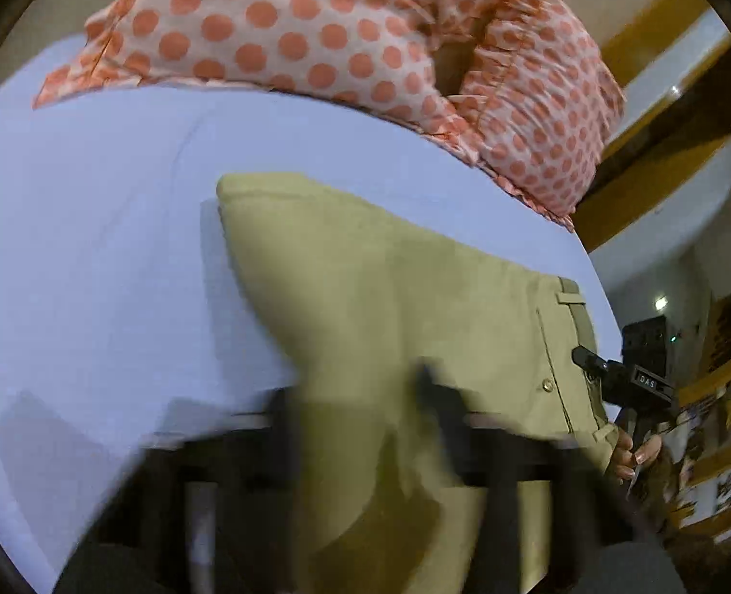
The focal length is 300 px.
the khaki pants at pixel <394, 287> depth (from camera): 16.4 cm
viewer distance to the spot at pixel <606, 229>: 130.6 cm
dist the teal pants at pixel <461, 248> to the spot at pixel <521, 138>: not found
